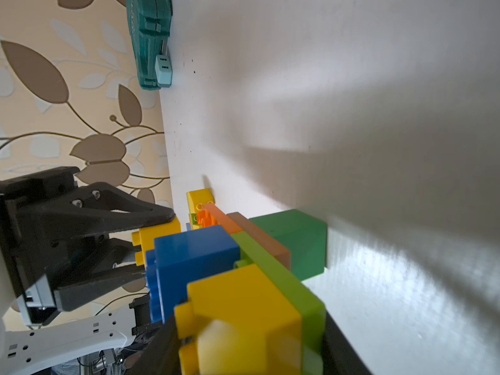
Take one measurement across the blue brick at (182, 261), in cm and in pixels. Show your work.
Real size: about 3.9 cm
Edges: (157, 281), (224, 230)
Size in the image = sqrt((224 - 157)^2 + (281 - 230)^2) = 84 px
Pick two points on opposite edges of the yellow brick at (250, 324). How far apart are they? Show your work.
Real size: about 3.9 cm
Edges: (176, 324), (301, 324)
Size in the image = 301 - 176 = 125 px
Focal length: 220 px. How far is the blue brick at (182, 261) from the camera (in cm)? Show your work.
Distance = focal length * real size / size in the image = 220 * 3.9 / 84 = 10.2 cm
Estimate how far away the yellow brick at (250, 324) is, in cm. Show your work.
Distance = focal length * real size / size in the image = 220 * 3.9 / 125 = 6.9 cm
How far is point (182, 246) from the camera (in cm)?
10.6
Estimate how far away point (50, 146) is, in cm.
58.4
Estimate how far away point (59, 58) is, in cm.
56.5
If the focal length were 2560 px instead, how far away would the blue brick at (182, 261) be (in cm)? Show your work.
Distance = focal length * real size / size in the image = 2560 * 3.9 / 84 = 118.9 cm
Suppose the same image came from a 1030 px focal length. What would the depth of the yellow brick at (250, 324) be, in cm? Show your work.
Distance = focal length * real size / size in the image = 1030 * 3.9 / 125 = 32.1 cm
